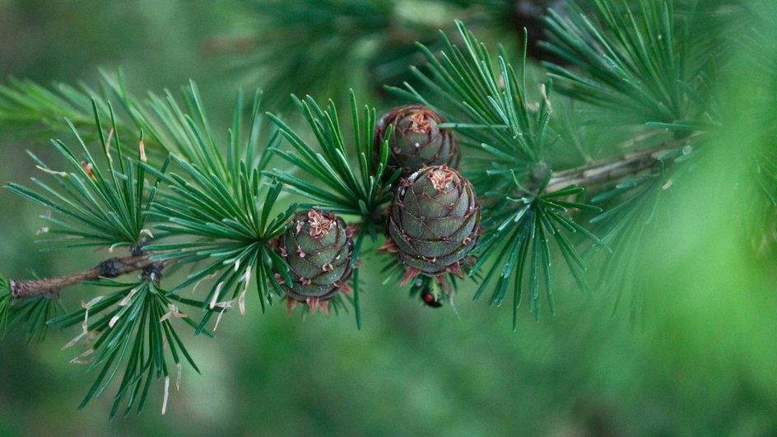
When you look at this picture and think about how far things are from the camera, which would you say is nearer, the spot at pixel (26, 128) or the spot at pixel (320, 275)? the spot at pixel (320, 275)
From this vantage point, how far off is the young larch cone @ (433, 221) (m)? 0.234 metres
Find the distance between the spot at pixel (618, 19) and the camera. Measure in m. 0.274 metres
